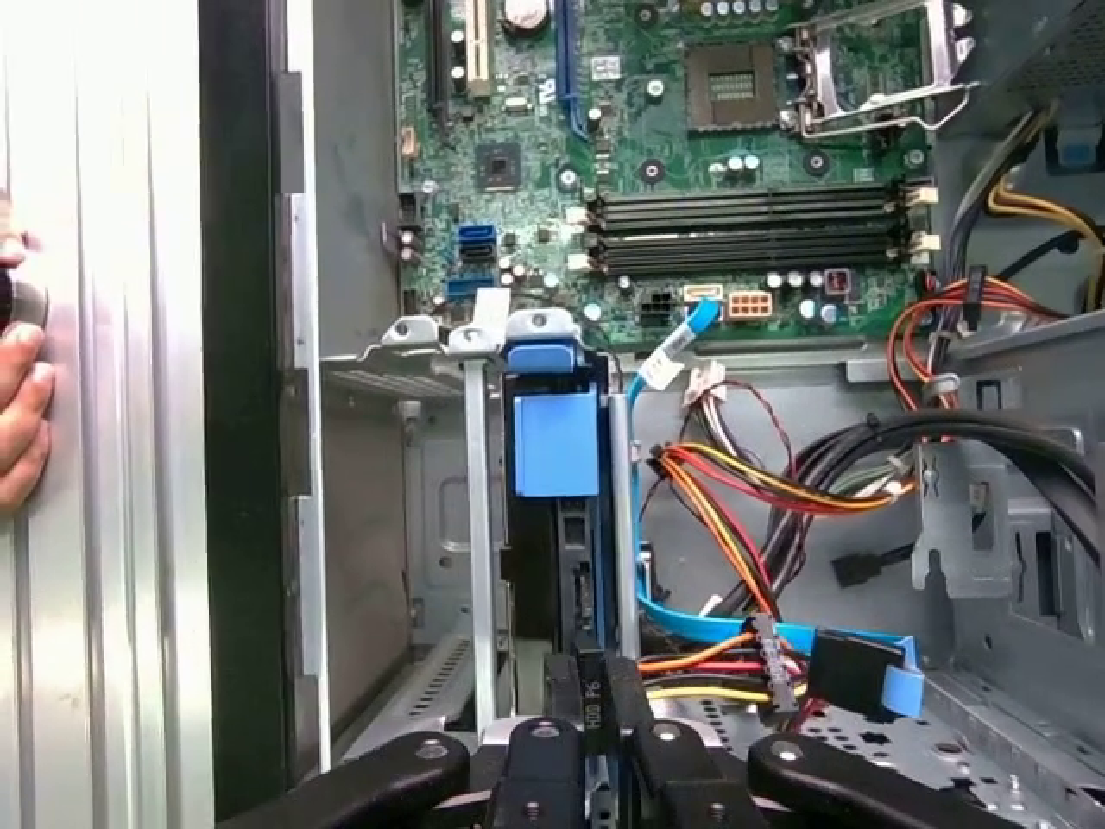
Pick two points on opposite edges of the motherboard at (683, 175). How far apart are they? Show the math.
Physical size ≈ 24.2 cm
Opposite edges: (399, 175), (924, 175)
Apparent size = 924 − 399 = 525 px
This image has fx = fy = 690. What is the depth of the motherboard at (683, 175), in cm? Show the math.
Distance = focal length × physical size ÷ apparent size = 690 × 24.2 ÷ 525 = 31.8 cm
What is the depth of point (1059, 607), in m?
0.297
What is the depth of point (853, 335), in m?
0.315
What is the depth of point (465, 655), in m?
0.288
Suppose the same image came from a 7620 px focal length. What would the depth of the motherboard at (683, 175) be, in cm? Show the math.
Distance = focal length × physical size ÷ apparent size = 7620 × 24.2 ÷ 525 = 351.2 cm
